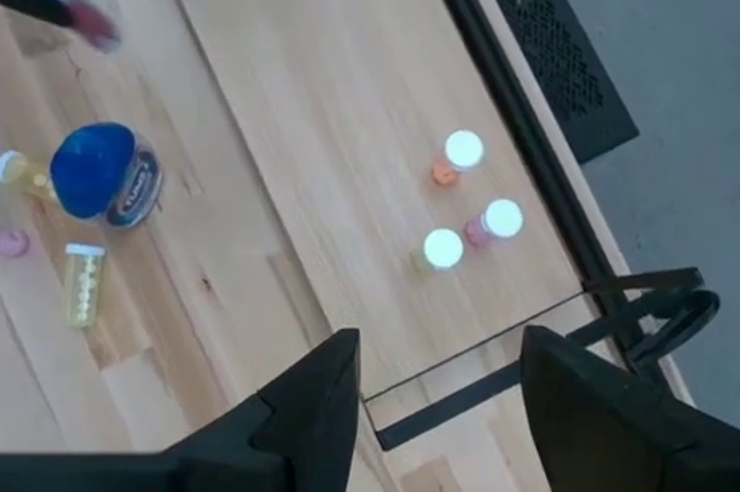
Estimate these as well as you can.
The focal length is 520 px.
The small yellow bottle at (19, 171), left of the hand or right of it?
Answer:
My answer: left.
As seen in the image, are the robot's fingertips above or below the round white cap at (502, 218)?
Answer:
The robot's fingertips appear below the round white cap at (502, 218) in the image.
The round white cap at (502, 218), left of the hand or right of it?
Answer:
My answer: right.
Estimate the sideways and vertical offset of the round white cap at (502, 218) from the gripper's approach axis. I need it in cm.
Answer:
You'd move 7 centimetres to the right and 4 centimetres down.
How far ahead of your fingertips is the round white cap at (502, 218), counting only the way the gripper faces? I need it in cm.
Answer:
Something like 25 centimetres.
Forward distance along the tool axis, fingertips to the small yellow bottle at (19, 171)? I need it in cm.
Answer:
About 30 centimetres along the axis.
